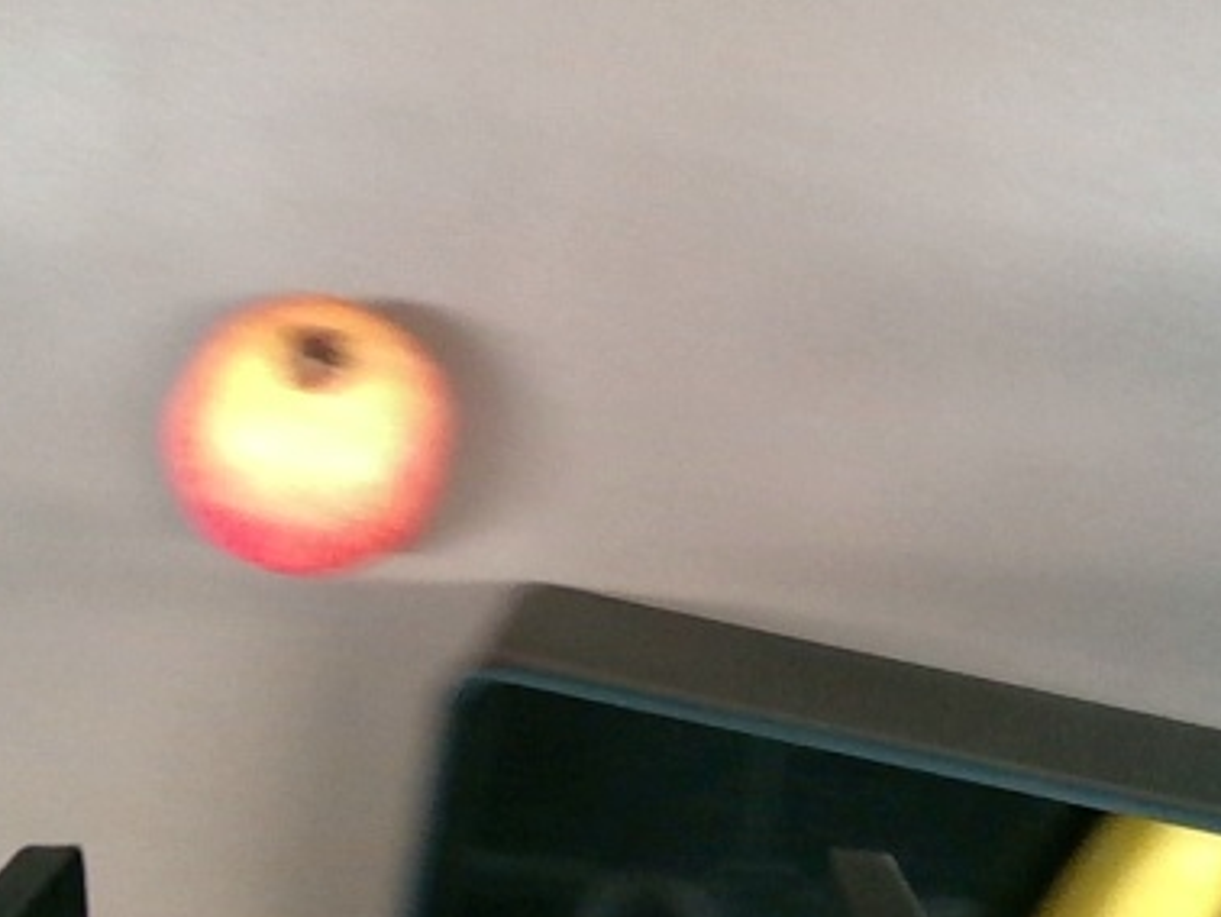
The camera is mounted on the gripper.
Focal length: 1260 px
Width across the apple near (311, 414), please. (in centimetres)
7.6 centimetres
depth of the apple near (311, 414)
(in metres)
0.321 metres
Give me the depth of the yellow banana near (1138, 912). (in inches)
14.2 inches
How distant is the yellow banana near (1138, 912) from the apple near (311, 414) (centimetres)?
27.7 centimetres
